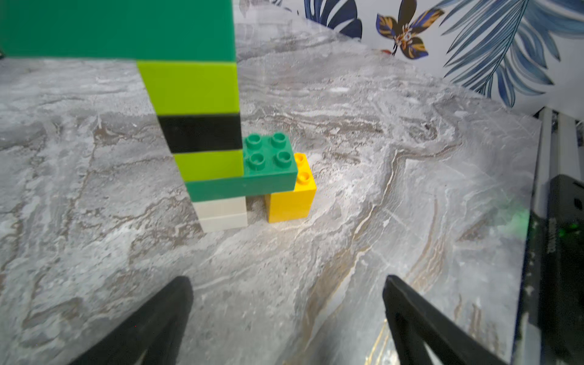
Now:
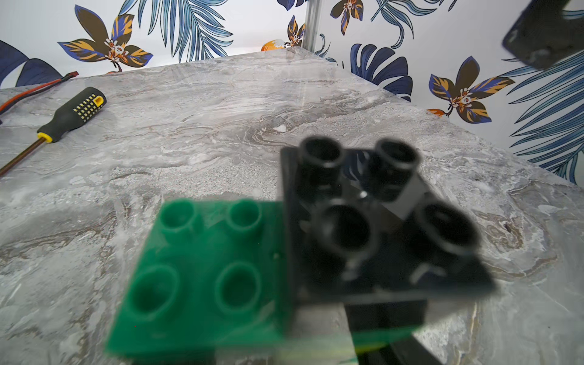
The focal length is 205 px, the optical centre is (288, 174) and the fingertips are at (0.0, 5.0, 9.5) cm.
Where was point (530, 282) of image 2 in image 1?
[437, 160]
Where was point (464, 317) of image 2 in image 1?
[380, 184]
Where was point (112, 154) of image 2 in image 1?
[37, 84]
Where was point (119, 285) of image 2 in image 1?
[53, 184]
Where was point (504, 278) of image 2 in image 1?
[417, 159]
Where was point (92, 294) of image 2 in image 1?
[23, 192]
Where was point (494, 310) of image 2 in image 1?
[406, 178]
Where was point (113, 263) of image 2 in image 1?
[46, 168]
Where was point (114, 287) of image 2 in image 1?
[48, 185]
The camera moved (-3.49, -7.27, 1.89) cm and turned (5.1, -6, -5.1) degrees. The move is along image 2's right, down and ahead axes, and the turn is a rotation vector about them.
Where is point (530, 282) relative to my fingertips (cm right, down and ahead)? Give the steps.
Same point in image 1: (437, 160)
Lens distortion: small, but non-square pixels can throw off triangulation
Depth by eye ≈ 18.9 cm
Right of the camera ≈ 22.4 cm
Down from the camera ≈ 9.4 cm
Offset = (right, down, depth) − fingertips = (22.4, 9.4, 18.9) − (0.0, 5.0, 9.5) = (22.4, 4.4, 9.4) cm
Between the fingers? no
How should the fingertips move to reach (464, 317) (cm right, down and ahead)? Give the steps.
Same point in image 1: (380, 184)
Lens distortion: small, but non-square pixels can throw off triangulation
Depth by eye ≈ 16.4 cm
Right of the camera ≈ 14.1 cm
Down from the camera ≈ 10.8 cm
Offset = (right, down, depth) − fingertips = (14.1, 10.8, 16.4) − (0.0, 5.0, 9.5) = (14.1, 5.8, 6.9) cm
Between the fingers? no
